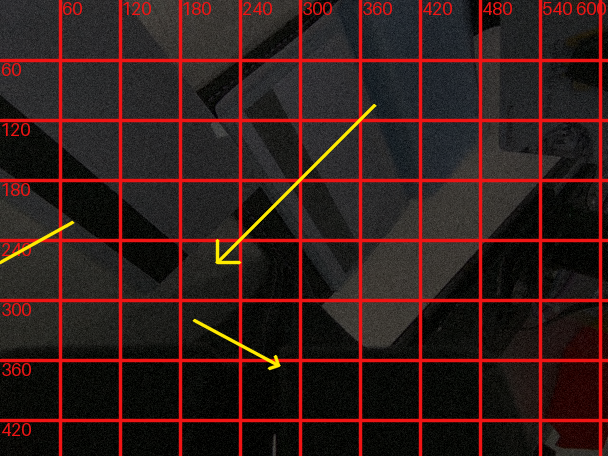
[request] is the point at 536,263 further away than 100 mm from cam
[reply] Yep.
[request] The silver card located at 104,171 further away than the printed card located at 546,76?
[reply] Nope.
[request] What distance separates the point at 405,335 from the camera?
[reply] ~256 mm.
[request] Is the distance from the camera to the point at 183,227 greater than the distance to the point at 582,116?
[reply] Nope.
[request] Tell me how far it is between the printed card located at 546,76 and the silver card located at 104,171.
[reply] ~181 mm.
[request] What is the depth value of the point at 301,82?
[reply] ~129 mm.
